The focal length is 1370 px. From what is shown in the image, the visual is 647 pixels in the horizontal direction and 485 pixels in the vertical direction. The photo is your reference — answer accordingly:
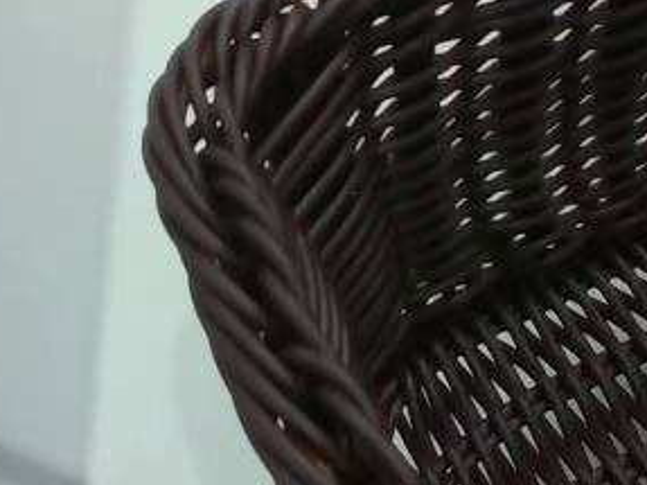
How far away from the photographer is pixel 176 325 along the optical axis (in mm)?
387

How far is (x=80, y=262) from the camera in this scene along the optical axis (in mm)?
381

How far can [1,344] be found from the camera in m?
0.340

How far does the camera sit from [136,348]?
1.267 ft

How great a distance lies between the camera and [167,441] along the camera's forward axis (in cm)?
37.5

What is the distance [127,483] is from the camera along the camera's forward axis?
37.3 cm

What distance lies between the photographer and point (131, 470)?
374mm
